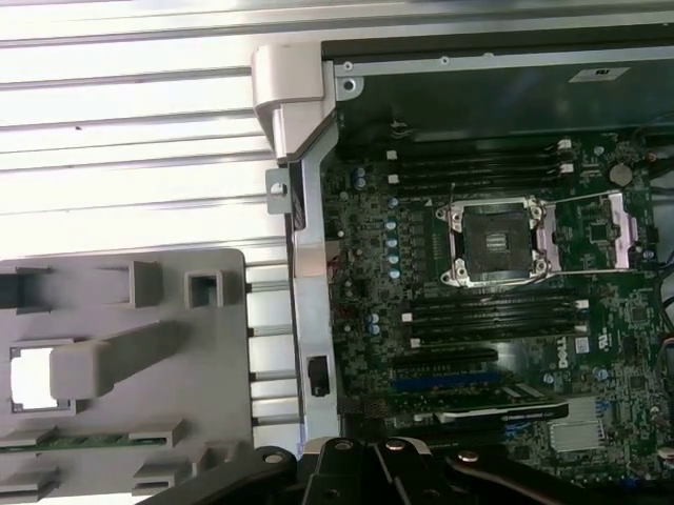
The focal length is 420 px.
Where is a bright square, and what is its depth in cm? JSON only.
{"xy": [30, 376], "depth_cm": 34.5}
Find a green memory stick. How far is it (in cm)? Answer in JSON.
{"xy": [63, 442], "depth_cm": 34.6}
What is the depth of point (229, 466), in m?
0.10
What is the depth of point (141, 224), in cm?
37.4
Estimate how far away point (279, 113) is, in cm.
21.6
